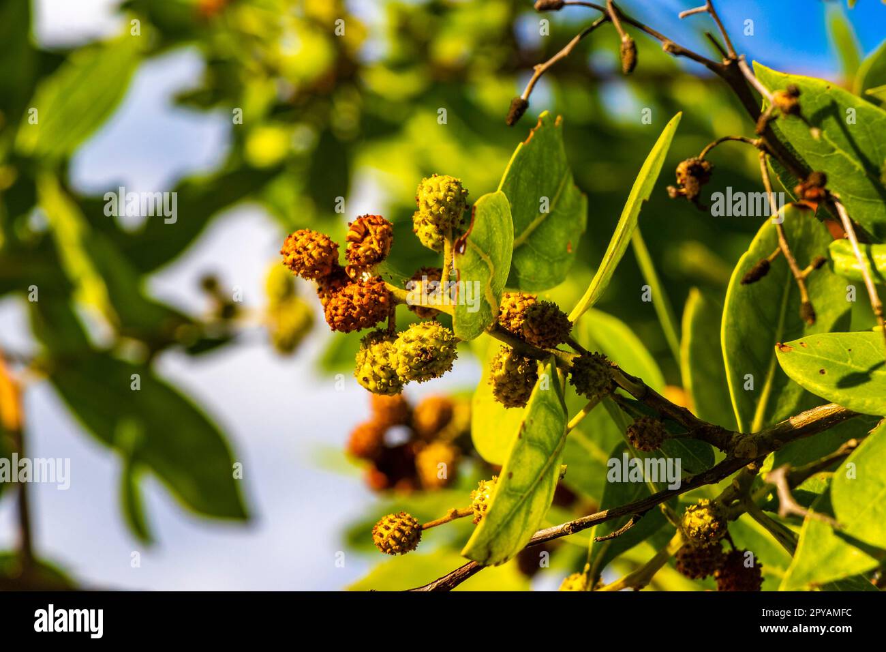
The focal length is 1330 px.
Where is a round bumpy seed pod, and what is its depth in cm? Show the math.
Position in the image: (377, 365)
Endpoints: (372, 332), (383, 393)
Apparent size = √((383 − 372)² + (393 − 332)²) = 62 px
Real size ≈ 1.1 cm
Depth = focal length × real size / apparent size = 1330 × 1.1 / 62 = 23.6 cm
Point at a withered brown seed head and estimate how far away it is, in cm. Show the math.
Position in the image: (358, 306)
Endpoints: (326, 319), (390, 292)
Apparent size = √((390 − 326)² + (319 − 292)²) = 69 px
Real size ≈ 1.2 cm
Depth = focal length × real size / apparent size = 1330 × 1.2 / 69 = 23.1 cm
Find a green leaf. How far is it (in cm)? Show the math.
Position in the image: (776, 321)
Endpoints: (747, 431), (803, 209)
Apparent size = √((803 − 747)² + (431 − 209)²) = 229 px
Real size ≈ 4.6 cm
Depth = focal length × real size / apparent size = 1330 × 4.6 / 229 = 26.7 cm
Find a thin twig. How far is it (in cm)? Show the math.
Position in the image: (786, 247)
Endpoints: (761, 152), (811, 324)
Apparent size = √((811 − 761)² + (324 − 152)²) = 179 px
Real size ≈ 3.1 cm
Depth = focal length × real size / apparent size = 1330 × 3.1 / 179 = 23.0 cm
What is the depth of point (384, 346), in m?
0.232
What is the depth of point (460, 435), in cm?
34.4
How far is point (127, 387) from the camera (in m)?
0.468
